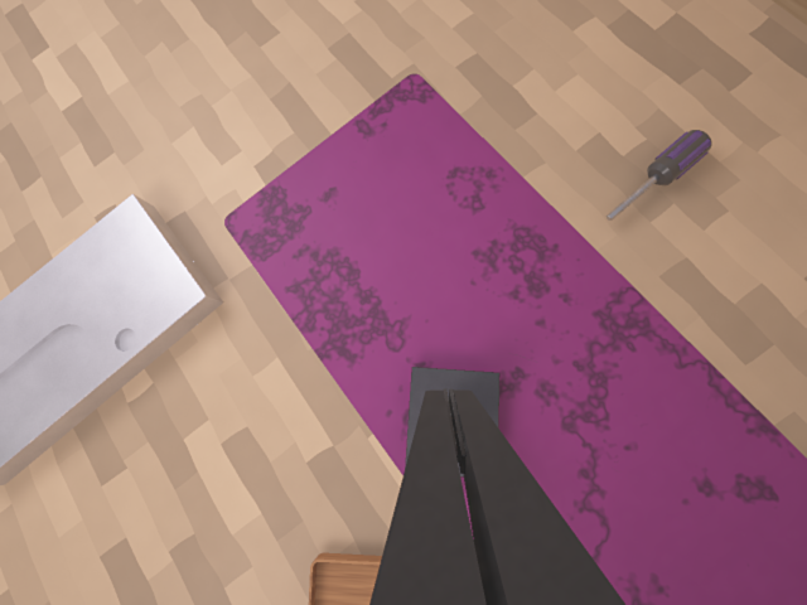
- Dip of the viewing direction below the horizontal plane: 76 deg
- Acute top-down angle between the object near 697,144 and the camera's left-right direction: 40 deg
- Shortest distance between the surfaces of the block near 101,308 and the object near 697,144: 0.290 m
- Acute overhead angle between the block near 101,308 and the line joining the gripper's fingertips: 40 deg
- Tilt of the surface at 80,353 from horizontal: 0 deg
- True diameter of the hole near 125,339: 0.017 m
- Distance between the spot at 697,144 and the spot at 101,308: 0.442 m
